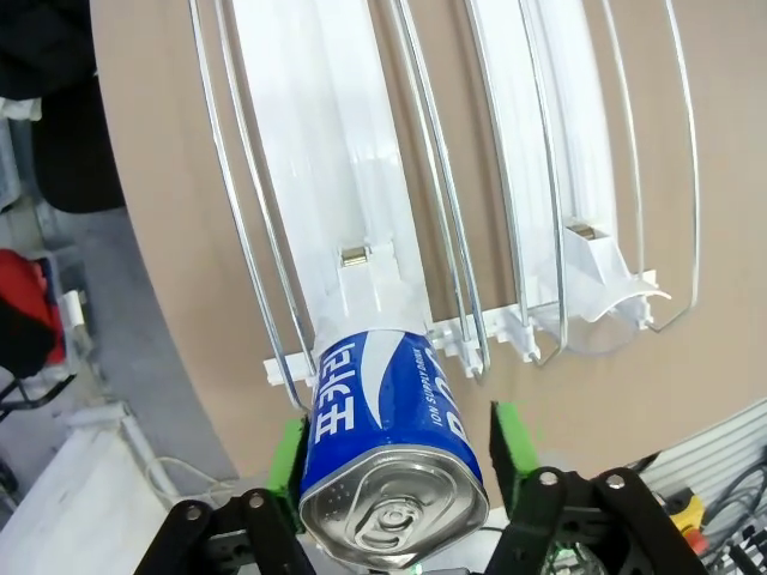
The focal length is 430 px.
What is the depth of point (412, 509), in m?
0.108
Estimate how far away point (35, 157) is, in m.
0.592
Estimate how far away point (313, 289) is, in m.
0.223
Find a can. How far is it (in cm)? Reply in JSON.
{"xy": [381, 412], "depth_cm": 11.1}
